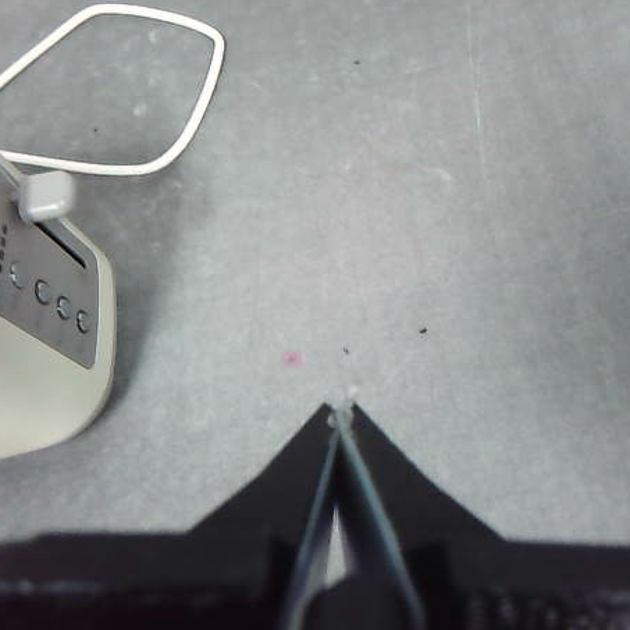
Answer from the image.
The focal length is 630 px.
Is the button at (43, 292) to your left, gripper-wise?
Yes
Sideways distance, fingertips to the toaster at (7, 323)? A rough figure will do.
Left 17 centimeters
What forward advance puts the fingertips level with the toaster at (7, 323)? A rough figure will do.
Roughly 16 centimeters
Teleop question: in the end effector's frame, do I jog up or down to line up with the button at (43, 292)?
Down
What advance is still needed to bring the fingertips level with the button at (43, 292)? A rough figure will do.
Roughly 20 centimeters
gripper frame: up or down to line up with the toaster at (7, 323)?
Down
